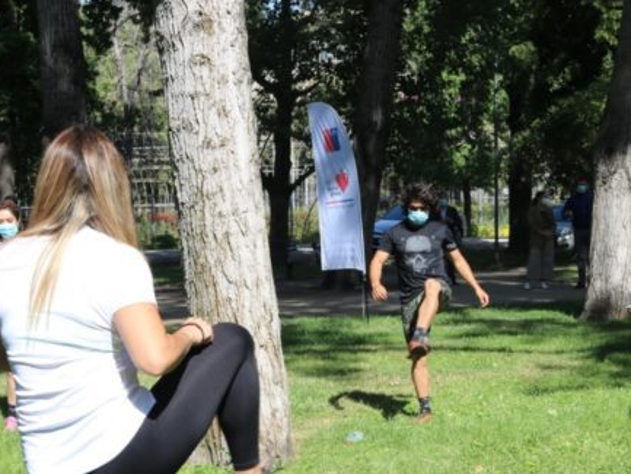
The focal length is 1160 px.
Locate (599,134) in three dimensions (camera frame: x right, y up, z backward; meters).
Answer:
(3.97, 1.43, -15.95)

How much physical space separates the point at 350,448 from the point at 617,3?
81.6 ft

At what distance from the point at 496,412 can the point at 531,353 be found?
12.2 feet

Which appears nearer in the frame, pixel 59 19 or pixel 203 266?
pixel 203 266

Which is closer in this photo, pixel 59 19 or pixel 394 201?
pixel 59 19

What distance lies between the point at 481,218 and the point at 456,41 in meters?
31.2

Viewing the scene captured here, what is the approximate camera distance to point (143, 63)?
5636cm

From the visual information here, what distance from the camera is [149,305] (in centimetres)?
348

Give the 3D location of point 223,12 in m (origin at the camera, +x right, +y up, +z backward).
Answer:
(-0.60, 1.46, -7.61)

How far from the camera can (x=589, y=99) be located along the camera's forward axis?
98.0 ft

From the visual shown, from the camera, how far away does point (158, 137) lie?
44926 mm

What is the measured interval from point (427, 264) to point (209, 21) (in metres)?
2.90

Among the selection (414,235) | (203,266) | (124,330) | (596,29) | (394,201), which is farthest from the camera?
(394,201)

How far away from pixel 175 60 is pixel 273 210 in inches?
903

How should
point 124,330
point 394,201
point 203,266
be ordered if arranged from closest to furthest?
point 124,330 → point 203,266 → point 394,201

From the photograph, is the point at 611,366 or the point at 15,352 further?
the point at 611,366

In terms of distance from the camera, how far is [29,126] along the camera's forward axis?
30783 millimetres

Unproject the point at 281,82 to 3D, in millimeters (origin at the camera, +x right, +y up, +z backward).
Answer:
(-829, 3852, -29001)

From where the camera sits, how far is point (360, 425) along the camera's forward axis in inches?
363

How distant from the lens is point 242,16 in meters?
7.75

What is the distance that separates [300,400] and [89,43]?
2169 cm

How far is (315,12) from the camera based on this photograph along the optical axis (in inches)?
1134

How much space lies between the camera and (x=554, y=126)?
3171cm
